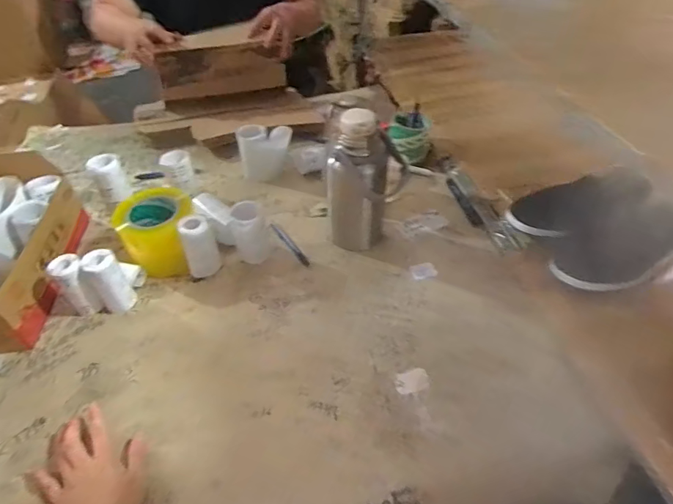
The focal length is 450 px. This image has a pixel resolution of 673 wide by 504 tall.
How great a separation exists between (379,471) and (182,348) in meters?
0.316

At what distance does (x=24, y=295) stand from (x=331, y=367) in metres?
0.425

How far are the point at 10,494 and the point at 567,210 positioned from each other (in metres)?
0.866

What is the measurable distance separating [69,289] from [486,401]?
0.618m

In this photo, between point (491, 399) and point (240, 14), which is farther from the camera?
point (240, 14)

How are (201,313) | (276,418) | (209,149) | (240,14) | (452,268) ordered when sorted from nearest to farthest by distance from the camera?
(276,418)
(201,313)
(452,268)
(209,149)
(240,14)

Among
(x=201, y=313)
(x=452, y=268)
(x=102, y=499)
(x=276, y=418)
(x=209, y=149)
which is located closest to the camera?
(x=102, y=499)

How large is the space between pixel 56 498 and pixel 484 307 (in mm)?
610

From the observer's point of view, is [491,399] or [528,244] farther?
[528,244]

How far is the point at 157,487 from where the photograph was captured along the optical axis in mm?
514

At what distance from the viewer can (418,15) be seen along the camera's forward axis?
60.94 inches

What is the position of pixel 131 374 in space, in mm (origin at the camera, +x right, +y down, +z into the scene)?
(-281, 168, 613)

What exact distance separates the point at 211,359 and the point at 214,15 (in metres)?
1.007

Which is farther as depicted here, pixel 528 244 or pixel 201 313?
pixel 528 244

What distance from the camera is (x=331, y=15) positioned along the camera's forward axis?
2.351m

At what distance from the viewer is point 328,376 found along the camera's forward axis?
0.620 metres

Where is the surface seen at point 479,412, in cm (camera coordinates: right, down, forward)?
(19.4, 21.8, 60.7)

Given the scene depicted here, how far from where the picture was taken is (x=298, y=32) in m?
1.162

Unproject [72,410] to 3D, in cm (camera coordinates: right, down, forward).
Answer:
(-34.7, 20.9, 59.0)

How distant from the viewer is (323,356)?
2.096 ft

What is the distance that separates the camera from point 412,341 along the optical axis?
66.2 cm

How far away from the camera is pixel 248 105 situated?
113.5cm

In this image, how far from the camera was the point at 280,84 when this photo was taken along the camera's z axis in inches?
45.47
